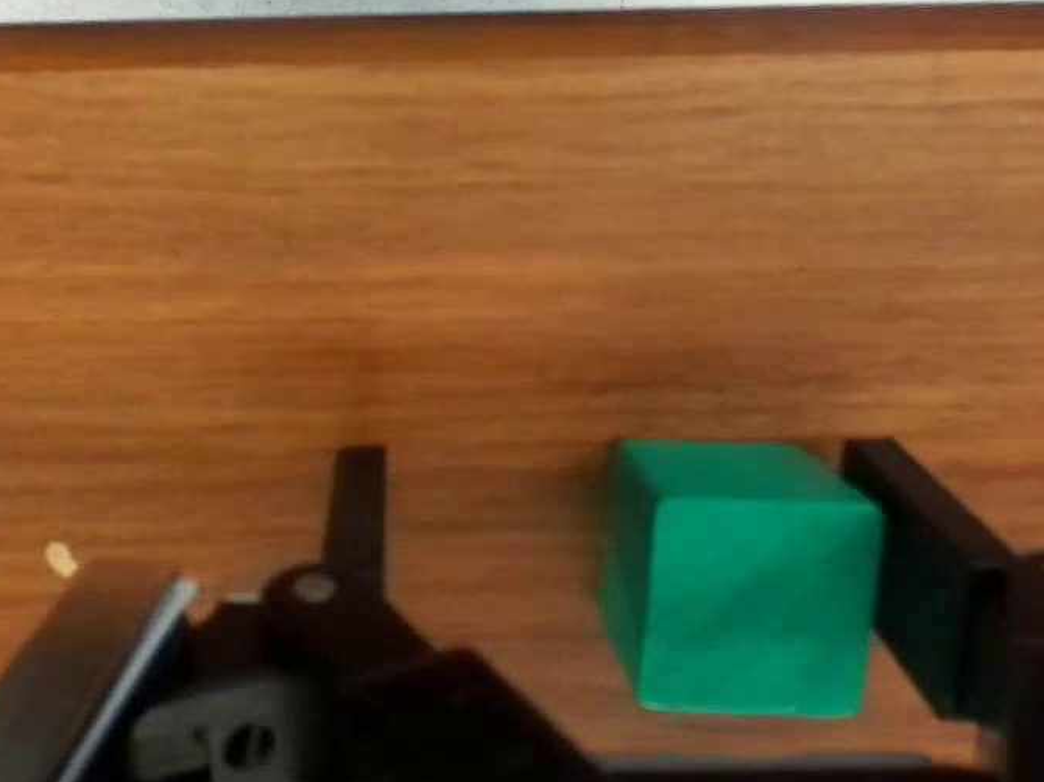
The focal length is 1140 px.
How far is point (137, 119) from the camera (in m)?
0.165
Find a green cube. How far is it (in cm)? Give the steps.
Location: (740, 530)
Endpoints: (602, 571), (876, 587)
Span in the image = √((876 − 602)² + (587 − 571)²) = 274 px
True span ≈ 3.8 cm
Depth = focal length × true span / span in the image = 1140 × 3.8 / 274 = 15.8 cm
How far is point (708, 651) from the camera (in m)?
0.152
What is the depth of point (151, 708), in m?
0.105
